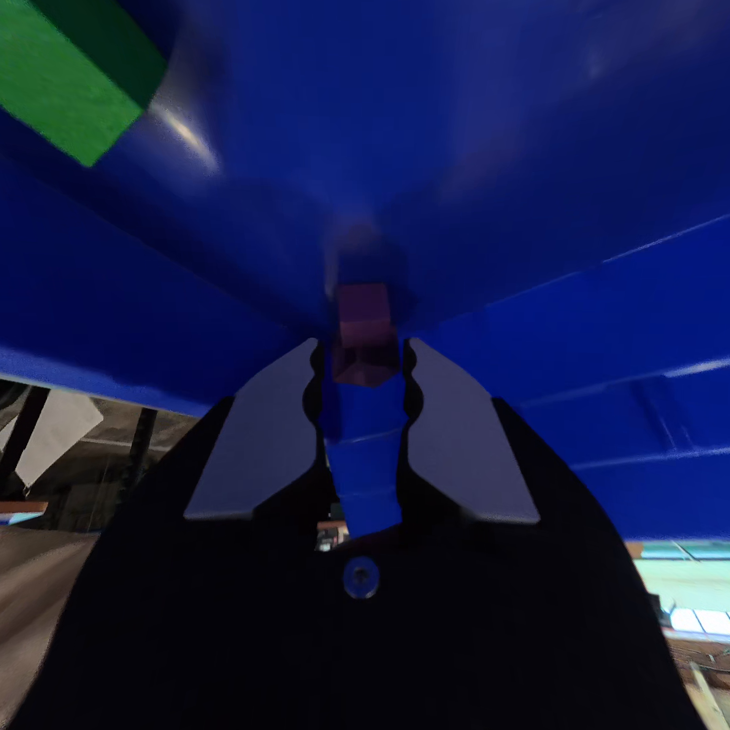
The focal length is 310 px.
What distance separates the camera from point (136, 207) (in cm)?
9.1

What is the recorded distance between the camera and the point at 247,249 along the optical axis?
108mm

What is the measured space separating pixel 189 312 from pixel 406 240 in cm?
8.4

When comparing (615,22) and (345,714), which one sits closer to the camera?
(345,714)

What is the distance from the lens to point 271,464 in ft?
0.236

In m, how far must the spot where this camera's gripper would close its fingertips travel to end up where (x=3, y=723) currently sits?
0.250

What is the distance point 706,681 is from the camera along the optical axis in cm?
420.6

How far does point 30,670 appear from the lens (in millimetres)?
162

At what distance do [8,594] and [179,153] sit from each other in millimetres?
273

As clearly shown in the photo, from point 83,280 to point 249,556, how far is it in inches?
3.66

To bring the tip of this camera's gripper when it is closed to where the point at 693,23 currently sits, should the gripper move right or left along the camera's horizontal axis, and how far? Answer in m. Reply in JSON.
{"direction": "right", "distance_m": 0.068}

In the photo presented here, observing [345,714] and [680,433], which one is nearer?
[345,714]

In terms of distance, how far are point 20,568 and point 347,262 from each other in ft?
0.957

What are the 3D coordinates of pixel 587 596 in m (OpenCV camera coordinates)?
(0.037, 0.038, 0.051)

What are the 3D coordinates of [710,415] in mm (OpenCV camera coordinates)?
(116, 17, 103)

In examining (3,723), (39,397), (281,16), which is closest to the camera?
(281,16)

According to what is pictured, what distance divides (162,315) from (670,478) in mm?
184

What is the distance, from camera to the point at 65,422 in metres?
1.635

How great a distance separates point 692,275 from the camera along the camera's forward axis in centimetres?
11.3

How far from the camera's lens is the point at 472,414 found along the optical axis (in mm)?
87

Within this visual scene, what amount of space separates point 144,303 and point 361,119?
87mm

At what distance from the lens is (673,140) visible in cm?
8.3

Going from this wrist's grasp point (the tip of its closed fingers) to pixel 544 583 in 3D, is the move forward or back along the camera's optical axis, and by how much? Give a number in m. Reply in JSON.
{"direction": "back", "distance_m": 0.092}

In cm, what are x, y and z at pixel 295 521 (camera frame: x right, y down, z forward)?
(-1.6, 3.6, 7.1)

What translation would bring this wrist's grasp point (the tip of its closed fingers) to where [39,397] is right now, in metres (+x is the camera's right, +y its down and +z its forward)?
(-1.362, 0.144, 1.140)

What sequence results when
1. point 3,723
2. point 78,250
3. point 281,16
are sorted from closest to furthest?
1. point 281,16
2. point 78,250
3. point 3,723
